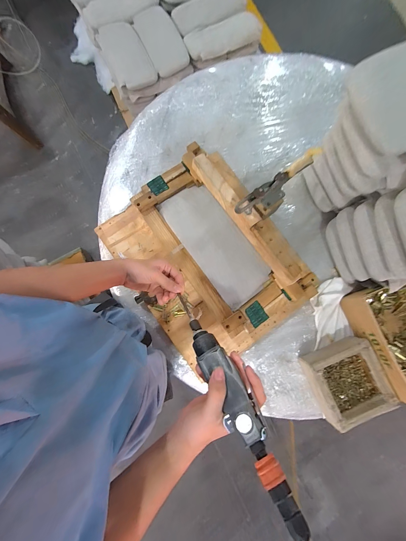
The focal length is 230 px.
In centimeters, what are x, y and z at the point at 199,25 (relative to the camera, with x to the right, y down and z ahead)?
(-2.3, -144.5, 134.6)

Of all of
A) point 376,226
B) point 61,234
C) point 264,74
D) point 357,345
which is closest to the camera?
point 376,226

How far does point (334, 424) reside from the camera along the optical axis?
0.55m

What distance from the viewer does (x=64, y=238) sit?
153.5cm

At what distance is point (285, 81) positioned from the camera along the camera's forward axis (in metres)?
0.78

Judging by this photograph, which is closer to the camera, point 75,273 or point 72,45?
point 75,273

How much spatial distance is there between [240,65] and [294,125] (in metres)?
0.29

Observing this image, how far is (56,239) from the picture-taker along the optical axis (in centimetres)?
153.1

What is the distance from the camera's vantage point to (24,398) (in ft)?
0.68

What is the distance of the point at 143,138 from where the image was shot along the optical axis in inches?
29.09

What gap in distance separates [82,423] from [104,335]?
0.18m

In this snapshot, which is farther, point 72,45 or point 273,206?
point 72,45

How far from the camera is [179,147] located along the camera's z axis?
0.72 metres

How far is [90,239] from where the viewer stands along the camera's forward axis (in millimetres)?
1556

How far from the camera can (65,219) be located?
1553 mm

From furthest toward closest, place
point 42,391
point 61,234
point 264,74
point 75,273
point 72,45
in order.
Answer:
point 72,45, point 61,234, point 264,74, point 75,273, point 42,391

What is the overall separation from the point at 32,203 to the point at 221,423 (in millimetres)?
1911

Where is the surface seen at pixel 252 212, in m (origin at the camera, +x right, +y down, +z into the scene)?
(0.120, -0.142, 0.555)

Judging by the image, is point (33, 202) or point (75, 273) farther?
point (33, 202)

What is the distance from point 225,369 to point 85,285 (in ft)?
0.99

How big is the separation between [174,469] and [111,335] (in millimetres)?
231

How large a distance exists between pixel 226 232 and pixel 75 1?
2189mm

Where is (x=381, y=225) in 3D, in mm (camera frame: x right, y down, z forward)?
(389, -97, 496)
